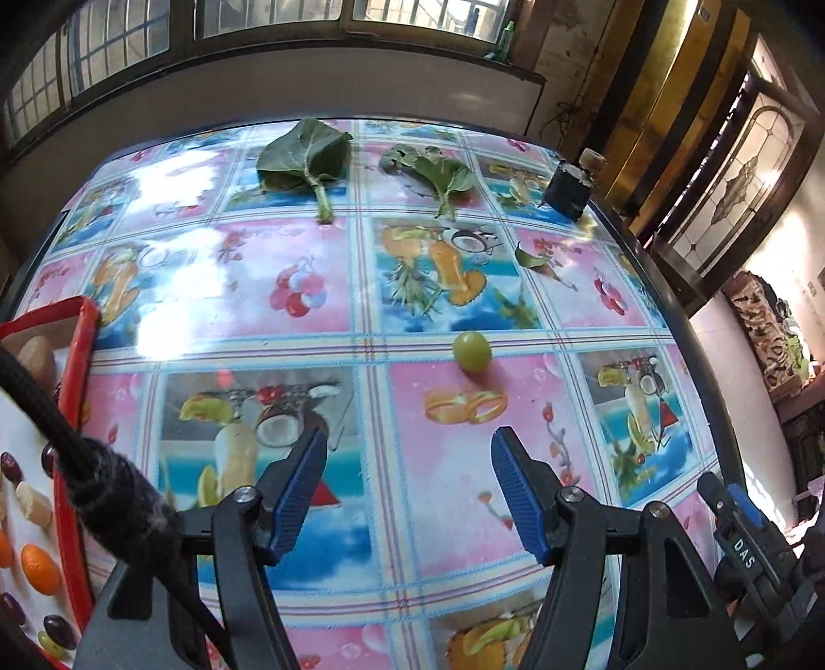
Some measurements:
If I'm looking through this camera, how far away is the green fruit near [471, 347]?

Around 18.8 centimeters.

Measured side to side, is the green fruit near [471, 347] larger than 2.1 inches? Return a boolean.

False

